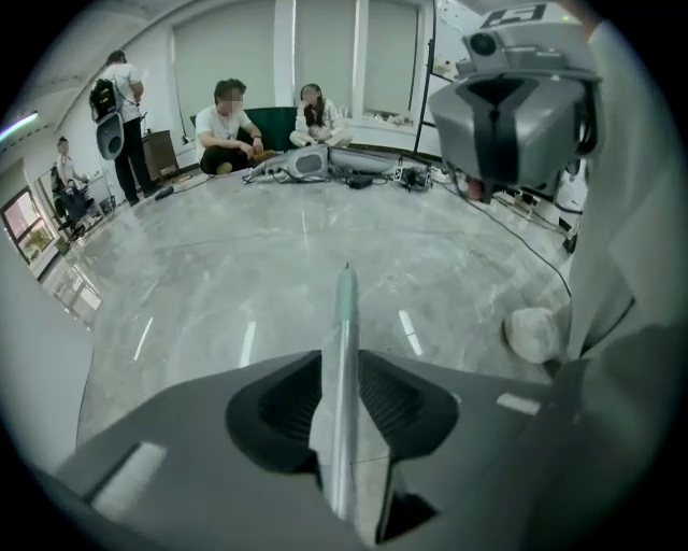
Tell me the distance from the viewpoint to the spot at pixel (266, 310). (Unit: mm) Say it as you would aloud.
=> two hundred thirty-two millimetres
Work out how far the spot at pixel (266, 310) is from the spot at pixel (334, 292). (Unit: mm) Say it as you would aloud.
=> one hundred eleven millimetres
From the spot at pixel (441, 207), how far is the spot at pixel (317, 197), in mm? Say it as you would aloud.
=> four hundred eighty-one millimetres
I need to know if the spot at pixel (234, 147) is closer than 400 millimetres to the camera. Write 1 for yes and 0 for no.
=> 0
Let me check the distance from the spot at pixel (234, 147) to the spot at pixel (383, 157). (Unit: mm) Say it as you would aloud.
=> one thousand twenty-seven millimetres
Taking the spot at pixel (334, 292) as the closer one, how much farther is the spot at pixel (317, 197), in mm? Say it as you would aloud.
=> two hundred eighty-one millimetres
